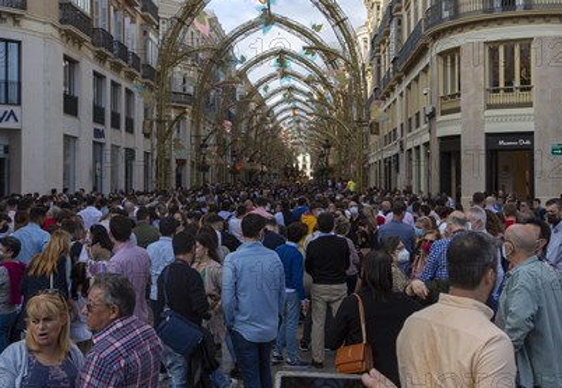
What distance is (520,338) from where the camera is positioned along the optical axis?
4.53m

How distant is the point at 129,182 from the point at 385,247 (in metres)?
32.3

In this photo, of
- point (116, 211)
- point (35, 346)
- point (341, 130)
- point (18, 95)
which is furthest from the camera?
point (341, 130)

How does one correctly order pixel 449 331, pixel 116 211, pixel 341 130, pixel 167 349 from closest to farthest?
pixel 449 331
pixel 167 349
pixel 116 211
pixel 341 130

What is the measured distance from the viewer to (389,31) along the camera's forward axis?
47.1 metres

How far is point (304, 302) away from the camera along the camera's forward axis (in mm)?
9284

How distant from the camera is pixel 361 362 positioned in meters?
4.82

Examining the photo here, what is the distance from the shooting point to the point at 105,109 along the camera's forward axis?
112 feet

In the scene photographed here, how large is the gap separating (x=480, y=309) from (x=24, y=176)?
24653mm

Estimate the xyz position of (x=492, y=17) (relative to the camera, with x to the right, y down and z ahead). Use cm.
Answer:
(815, -682, 2729)

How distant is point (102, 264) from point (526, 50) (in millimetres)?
24002

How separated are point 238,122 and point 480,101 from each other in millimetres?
33419

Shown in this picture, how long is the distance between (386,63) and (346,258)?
143 feet

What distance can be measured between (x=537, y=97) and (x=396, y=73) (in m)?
15.9

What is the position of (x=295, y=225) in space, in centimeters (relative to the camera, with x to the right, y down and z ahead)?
(21, 45, 981)

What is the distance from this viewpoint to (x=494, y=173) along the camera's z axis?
28.9 m

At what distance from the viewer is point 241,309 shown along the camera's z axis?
6.50 m

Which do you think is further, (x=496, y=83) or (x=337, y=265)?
(x=496, y=83)

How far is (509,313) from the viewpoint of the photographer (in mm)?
4600

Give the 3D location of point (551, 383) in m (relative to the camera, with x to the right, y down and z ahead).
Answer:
(1.78, 1.25, 4.61)

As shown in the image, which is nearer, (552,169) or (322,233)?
(322,233)

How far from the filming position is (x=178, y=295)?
20.6ft

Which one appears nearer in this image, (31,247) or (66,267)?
(66,267)
